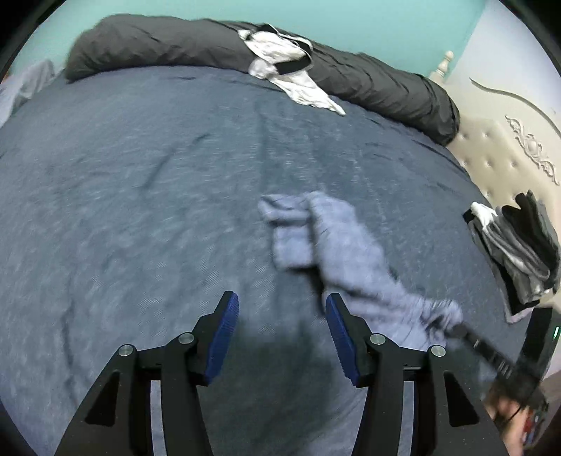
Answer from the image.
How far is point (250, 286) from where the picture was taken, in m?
Roughly 0.193 meters.
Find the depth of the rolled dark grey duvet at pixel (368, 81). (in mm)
It's about 601 millimeters away.
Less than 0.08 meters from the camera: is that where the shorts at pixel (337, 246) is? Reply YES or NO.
NO.
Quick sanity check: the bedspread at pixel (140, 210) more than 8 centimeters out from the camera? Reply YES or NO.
YES.
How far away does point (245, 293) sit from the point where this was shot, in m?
Depth: 0.188 meters.
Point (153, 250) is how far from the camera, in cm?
17.7 centimeters.
